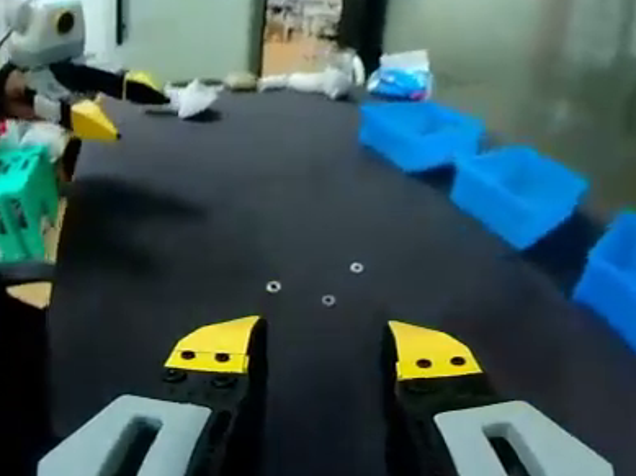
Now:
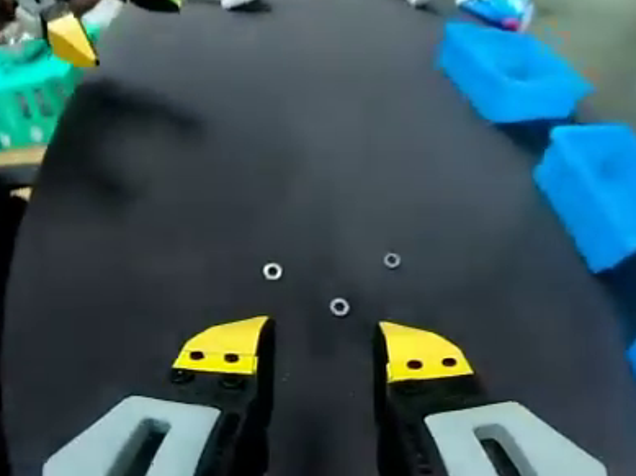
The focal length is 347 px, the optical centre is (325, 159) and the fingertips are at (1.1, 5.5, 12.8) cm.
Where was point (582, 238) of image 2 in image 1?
[503, 230]
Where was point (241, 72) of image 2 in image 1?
[211, 165]
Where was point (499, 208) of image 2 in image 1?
[429, 226]
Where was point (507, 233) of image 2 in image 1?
[439, 239]
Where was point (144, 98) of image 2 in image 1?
[141, 189]
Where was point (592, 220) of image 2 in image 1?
[509, 216]
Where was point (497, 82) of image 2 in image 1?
[410, 141]
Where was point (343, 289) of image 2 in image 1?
[326, 291]
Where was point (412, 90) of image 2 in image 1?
[344, 161]
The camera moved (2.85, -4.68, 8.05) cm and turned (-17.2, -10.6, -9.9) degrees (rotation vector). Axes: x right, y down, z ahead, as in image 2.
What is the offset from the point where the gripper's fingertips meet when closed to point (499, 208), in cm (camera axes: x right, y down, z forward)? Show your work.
Same point in image 1: (429, 226)
Lens distortion: significant, but it mostly cancels in the depth
With the camera's turn undone = (429, 226) rotated by (17.2, 10.6, 9.9) degrees = (496, 146)
Disparity in y = 146 - 208 = -62 px
Pixels from centre = 146 - 159 = -13 px
Depth = (focal length · move down - pixels from centre · move ahead) / disparity = (347 · (-4.68) - (-13) · 8.05) / (-62) = (-1623.96 - (-104.65)) / (-62) = -1519.31 / (-62) = 24.5 cm
Right of the camera ≈ 13.6 cm
Down from the camera ≈ 3.8 cm
Offset = (right, down, depth) - fingertips = (13.6, 3.8, 24.5) - (1.1, 5.5, 12.8) = (12.5, -1.7, 11.7) cm
Between the fingers? no
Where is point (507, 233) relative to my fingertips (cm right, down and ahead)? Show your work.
Same point in image 1: (439, 239)
Lens distortion: significant, but it mostly cancels in the depth
With the camera's turn undone = (439, 239) rotated by (17.2, 10.6, 9.9) degrees = (503, 161)
Disparity in y = 161 - 233 = -72 px
Pixels from centre = 161 - 159 = 2 px
Depth = (focal length · move down - pixels from centre · move ahead) / disparity = (347 · (-4.68) - 2 · 8.05) / (-72) = (-1623.96 - 16.1) / (-72) = -1640.06 / (-72) = 22.8 cm
Right of the camera ≈ 13.5 cm
Down from the camera ≈ 5.5 cm
Offset = (right, down, depth) - fingertips = (13.5, 5.5, 22.8) - (1.1, 5.5, 12.8) = (12.4, 0.0, 10.0) cm
Between the fingers? no
